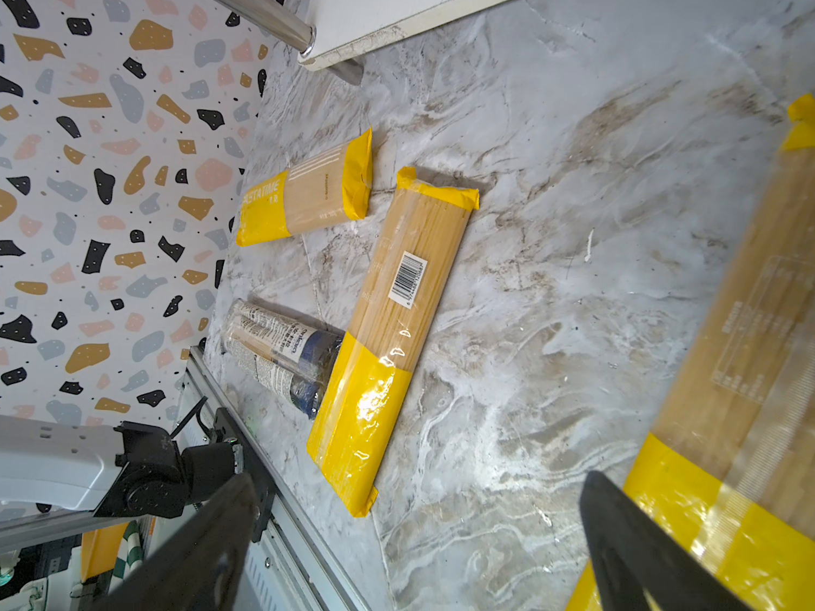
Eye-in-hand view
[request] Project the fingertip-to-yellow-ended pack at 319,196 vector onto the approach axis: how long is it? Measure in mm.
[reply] About 341mm along the axis.
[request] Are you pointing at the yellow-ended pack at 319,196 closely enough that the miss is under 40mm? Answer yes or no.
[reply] no
